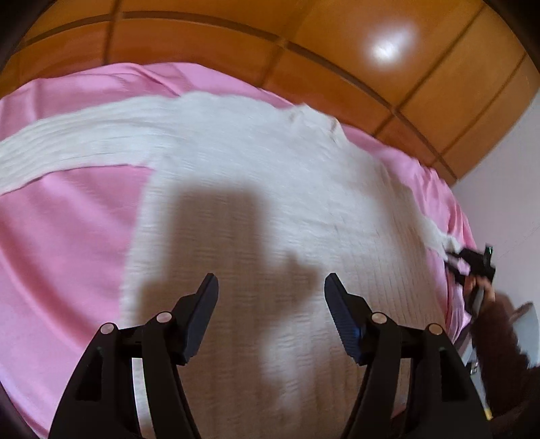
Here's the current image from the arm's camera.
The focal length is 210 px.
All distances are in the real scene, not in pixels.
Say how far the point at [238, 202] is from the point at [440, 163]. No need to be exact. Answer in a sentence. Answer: Going straight from the point at [238, 202] to the point at [440, 163] covers 97 cm.
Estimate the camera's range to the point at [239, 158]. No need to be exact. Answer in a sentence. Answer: Along the camera's viewing axis, the point at [239, 158] is 24 cm out.
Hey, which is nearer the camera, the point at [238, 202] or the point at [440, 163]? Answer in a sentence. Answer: Of the two, the point at [238, 202] and the point at [440, 163], the one nearest the camera is the point at [238, 202].
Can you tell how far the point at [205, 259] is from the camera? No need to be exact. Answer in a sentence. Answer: The estimated depth of the point at [205, 259] from the camera is 16 cm.
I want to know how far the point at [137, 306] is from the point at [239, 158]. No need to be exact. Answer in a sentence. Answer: Between the point at [137, 306] and the point at [239, 158], the distance is 20 cm.
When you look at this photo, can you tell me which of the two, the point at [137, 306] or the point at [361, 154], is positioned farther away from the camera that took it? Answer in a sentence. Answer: As for the point at [137, 306] and the point at [361, 154], the farther away is the point at [361, 154].
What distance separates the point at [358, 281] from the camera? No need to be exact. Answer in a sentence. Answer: The camera is separated from the point at [358, 281] by 22 cm.
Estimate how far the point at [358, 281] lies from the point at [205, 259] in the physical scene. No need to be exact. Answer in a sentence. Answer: The actual distance between the point at [205, 259] and the point at [358, 281] is close to 17 cm.
